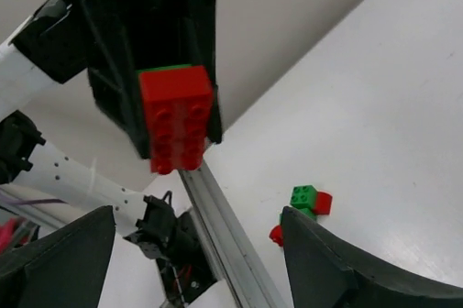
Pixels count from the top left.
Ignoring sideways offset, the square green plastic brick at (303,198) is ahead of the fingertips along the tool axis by 23.1 cm.
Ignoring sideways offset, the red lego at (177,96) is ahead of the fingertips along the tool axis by 5.2 cm.
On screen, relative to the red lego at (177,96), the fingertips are lower.
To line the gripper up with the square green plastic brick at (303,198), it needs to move 14.3 cm to the right.
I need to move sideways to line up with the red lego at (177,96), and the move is 1.0 cm to the left.
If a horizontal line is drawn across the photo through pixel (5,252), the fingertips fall above it.
